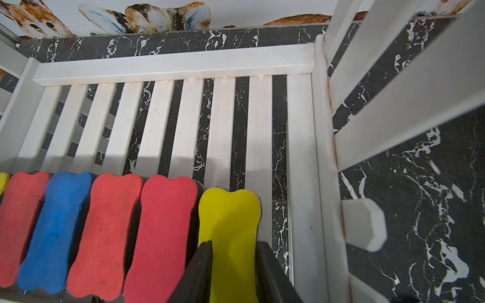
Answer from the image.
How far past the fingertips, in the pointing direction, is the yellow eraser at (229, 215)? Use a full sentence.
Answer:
The remaining forward travel before the fingers are even with the yellow eraser at (229, 215) is 1.1 centimeters.
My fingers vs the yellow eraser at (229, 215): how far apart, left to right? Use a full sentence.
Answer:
The arm's lateral step to align the jaws with the yellow eraser at (229, 215) is 0.4 centimeters to the left.
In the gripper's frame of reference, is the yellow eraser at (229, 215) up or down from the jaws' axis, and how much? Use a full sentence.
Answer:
In the tool frame, the yellow eraser at (229, 215)'s up/down displacement from the approach line is 1.3 centimeters up.
